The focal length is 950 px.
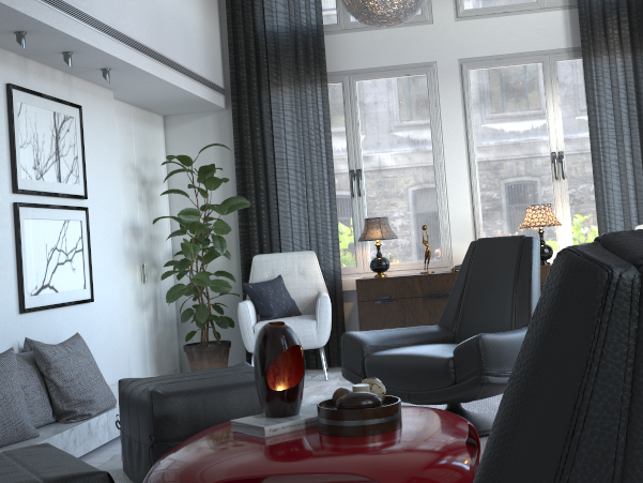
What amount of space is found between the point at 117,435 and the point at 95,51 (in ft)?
6.12

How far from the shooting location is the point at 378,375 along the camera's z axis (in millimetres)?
4051

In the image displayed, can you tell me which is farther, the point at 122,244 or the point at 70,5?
the point at 122,244

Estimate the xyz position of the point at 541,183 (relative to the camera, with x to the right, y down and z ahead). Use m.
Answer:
(1.54, -0.40, 6.52)

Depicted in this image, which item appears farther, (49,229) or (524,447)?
(49,229)

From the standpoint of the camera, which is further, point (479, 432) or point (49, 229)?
point (49, 229)

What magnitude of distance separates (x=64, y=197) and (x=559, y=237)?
3314mm

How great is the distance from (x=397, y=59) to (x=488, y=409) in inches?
119

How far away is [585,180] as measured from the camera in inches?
255

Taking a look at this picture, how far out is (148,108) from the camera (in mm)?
6602

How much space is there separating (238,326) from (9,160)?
271 centimetres

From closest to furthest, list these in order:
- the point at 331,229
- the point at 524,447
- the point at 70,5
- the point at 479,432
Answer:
the point at 524,447 < the point at 479,432 < the point at 70,5 < the point at 331,229

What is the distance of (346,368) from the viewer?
4223 mm

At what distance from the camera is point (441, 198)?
6.62 m

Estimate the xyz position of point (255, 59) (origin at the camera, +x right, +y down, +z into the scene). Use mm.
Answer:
(-472, -1297, 6739)

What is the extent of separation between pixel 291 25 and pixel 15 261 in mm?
2954

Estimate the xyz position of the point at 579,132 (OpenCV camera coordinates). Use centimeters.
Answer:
(179, -76, 648)

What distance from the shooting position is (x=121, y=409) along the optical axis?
3782 millimetres

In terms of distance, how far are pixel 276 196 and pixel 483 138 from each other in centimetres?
151

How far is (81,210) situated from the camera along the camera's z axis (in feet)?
17.2

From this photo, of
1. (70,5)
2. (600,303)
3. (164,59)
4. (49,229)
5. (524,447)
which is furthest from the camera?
(164,59)

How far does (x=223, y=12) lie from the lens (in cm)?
691

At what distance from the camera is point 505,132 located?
657 centimetres
